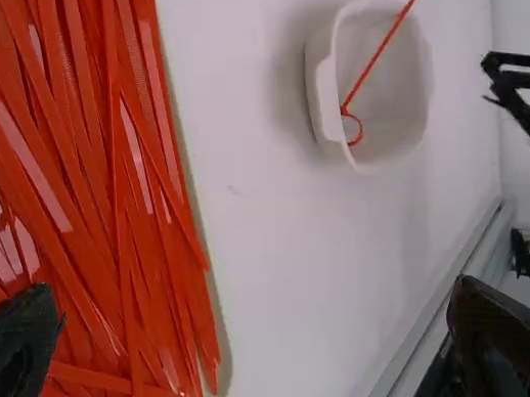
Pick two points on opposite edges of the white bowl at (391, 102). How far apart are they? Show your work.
Physical size ≈ 14.5 cm
Edge pixels: (363, 0), (377, 168)
Apparent size = √((377 - 363)² + (168 - 0)²) = 169 px
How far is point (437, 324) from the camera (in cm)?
52.6
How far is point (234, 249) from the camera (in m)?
0.278
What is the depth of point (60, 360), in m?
0.181
